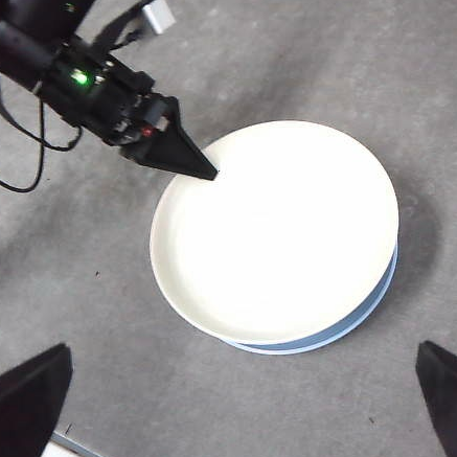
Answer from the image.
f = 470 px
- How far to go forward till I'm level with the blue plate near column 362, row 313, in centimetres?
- The along-axis distance from the fingertips to the blue plate near column 362, row 313 works out to 21.8 centimetres.
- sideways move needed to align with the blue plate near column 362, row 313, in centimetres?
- The lateral offset of the blue plate near column 362, row 313 from the gripper fingertips is 9.2 centimetres right.
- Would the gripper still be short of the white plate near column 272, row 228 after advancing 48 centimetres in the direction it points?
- no
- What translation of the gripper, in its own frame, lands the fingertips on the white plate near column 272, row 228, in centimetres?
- The hand-frame displacement from the fingertips to the white plate near column 272, row 228 is 2.5 centimetres right, 6.4 centimetres down and 28.5 centimetres forward.
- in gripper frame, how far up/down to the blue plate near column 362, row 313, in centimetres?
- The TCP, moving up or down in the tool frame to center on the blue plate near column 362, row 313, needs to go 11.0 centimetres down.
